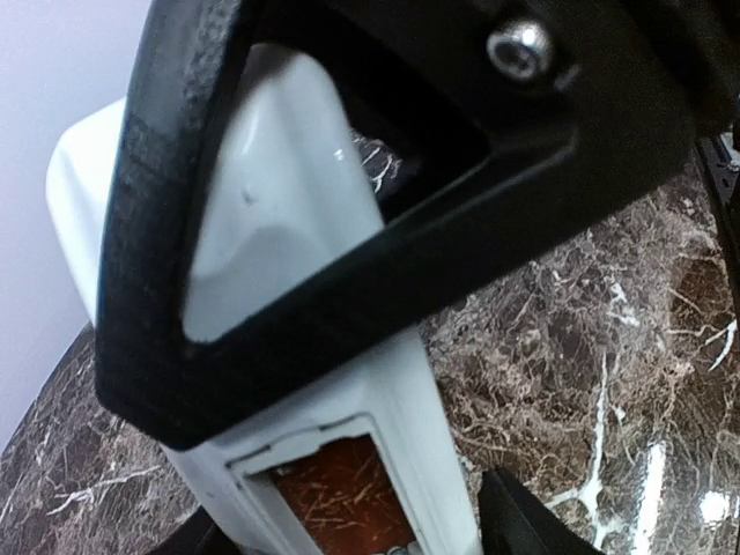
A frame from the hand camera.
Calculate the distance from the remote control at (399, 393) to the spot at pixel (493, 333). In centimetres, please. Looks like 24.8 cm.
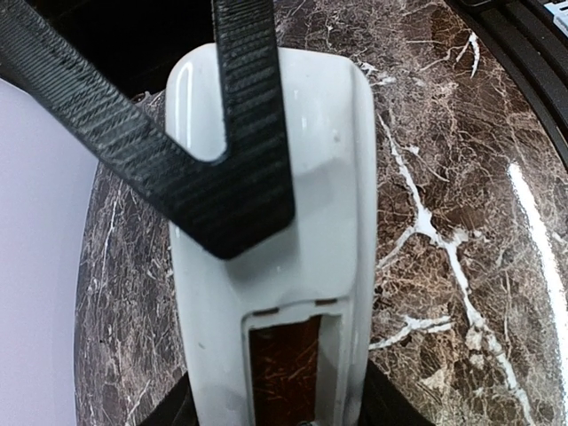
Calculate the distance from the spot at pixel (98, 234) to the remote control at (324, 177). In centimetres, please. Looks like 54.7 cm.
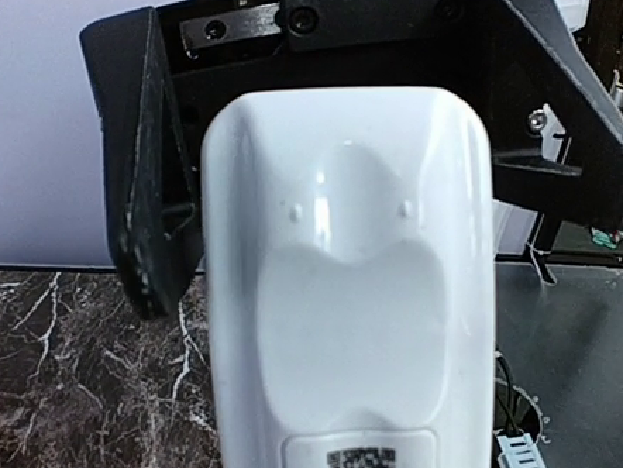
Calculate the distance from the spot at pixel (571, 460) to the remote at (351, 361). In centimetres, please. Looks like 45.4 cm.
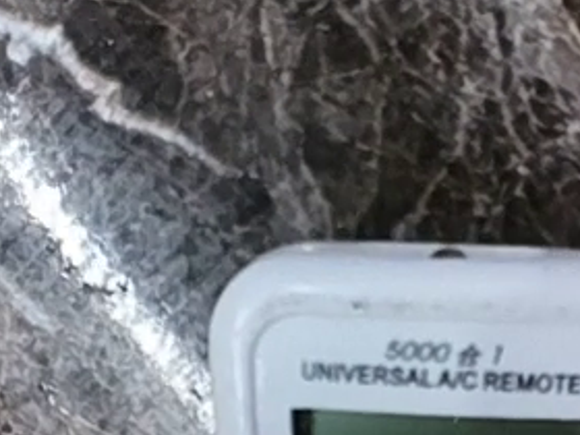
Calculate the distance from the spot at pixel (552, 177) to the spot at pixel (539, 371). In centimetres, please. Looks like 2.8 cm.
